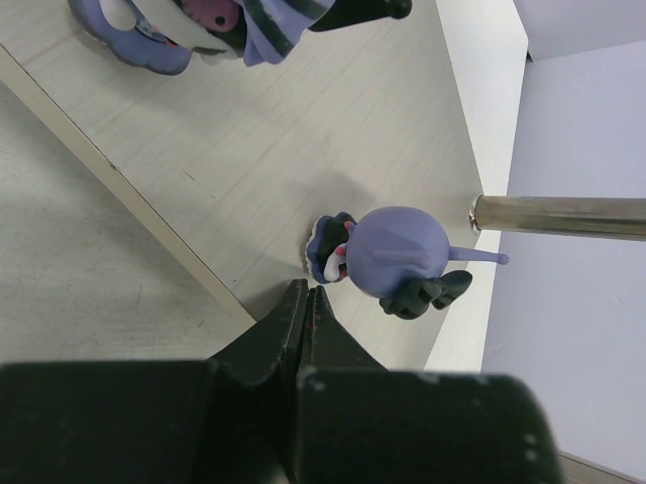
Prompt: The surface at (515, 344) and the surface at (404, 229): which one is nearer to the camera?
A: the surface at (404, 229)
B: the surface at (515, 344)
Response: A: the surface at (404, 229)

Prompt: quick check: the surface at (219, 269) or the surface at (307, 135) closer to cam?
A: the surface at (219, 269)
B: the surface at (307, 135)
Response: A: the surface at (219, 269)

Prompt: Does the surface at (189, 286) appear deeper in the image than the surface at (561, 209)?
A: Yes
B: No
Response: B: No

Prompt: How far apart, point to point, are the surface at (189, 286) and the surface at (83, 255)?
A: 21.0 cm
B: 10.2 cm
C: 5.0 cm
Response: C: 5.0 cm

